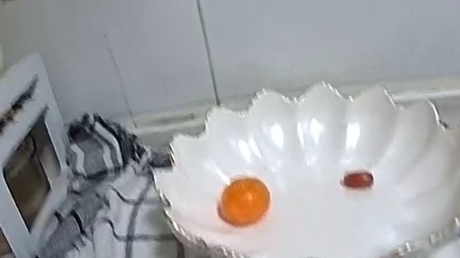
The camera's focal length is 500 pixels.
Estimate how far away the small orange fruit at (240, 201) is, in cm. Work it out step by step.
True span ≈ 4.5 cm
Endpoints: (219, 201), (269, 201)
Apparent span = 269 - 219 = 50 px
Depth = focal length · true span / apparent span = 500 · 4.5 / 50 = 45.0 cm
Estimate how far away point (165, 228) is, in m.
0.48
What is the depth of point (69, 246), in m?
0.46
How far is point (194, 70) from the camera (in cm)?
55.0
